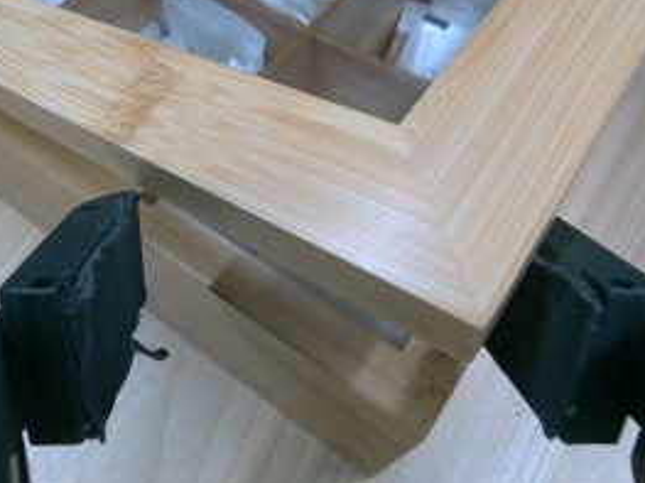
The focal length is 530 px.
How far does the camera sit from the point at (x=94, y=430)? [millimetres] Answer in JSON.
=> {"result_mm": 76}
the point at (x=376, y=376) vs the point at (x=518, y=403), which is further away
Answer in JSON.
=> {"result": "point at (x=518, y=403)"}
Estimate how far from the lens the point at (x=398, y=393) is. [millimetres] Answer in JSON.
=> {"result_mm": 105}
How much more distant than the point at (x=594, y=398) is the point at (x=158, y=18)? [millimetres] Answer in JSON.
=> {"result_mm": 109}
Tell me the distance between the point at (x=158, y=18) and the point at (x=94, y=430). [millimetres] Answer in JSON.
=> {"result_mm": 153}
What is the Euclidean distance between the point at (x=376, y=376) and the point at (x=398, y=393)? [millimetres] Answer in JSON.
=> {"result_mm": 5}
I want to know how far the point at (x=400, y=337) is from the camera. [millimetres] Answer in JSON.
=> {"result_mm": 107}
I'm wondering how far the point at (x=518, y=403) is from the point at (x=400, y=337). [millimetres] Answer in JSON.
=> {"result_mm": 96}
